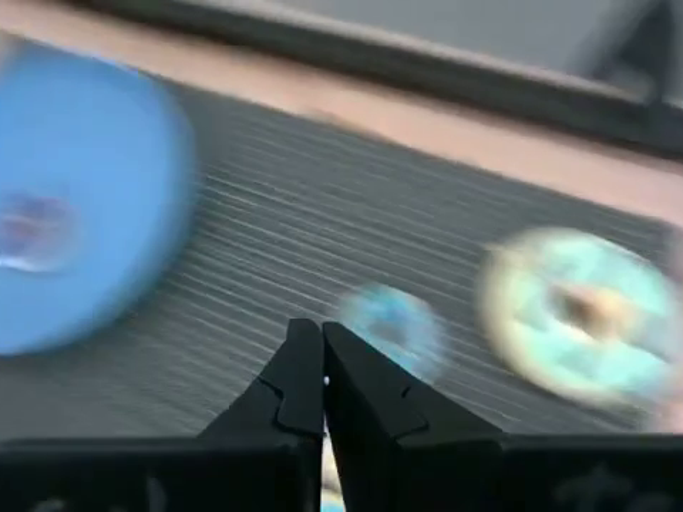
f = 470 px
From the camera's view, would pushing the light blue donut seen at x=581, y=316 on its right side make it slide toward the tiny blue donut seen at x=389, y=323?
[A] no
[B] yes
[B] yes
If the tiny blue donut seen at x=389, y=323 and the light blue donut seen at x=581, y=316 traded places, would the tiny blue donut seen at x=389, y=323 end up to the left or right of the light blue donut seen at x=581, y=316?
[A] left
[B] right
[B] right
